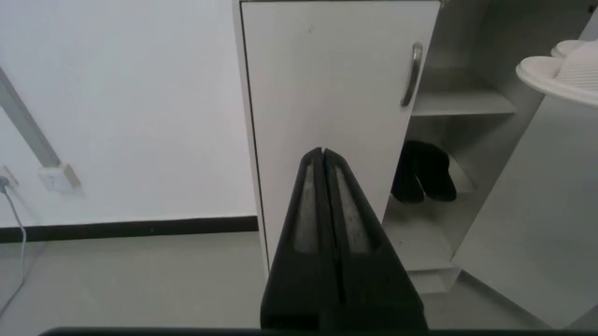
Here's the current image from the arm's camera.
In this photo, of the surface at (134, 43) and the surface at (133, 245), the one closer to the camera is the surface at (134, 43).
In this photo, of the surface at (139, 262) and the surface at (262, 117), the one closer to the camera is the surface at (262, 117).
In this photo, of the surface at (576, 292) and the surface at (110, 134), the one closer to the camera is the surface at (576, 292).
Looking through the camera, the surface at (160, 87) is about 69.1 cm away.
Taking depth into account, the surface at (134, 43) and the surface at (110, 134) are 24.9 cm apart.
